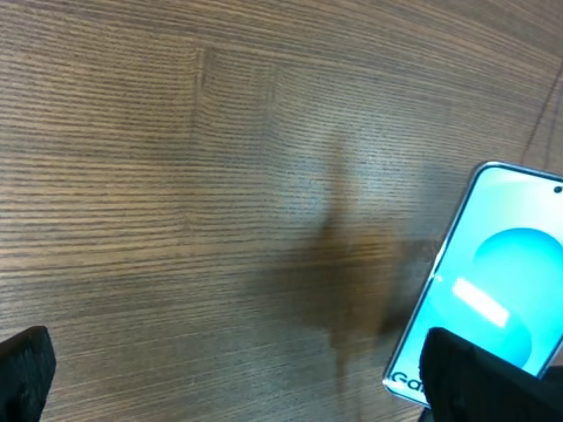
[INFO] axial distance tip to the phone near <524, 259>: 7.3 cm
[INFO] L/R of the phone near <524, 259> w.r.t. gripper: right
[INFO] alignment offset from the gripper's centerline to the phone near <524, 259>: right: 12.9 cm and down: 2.2 cm
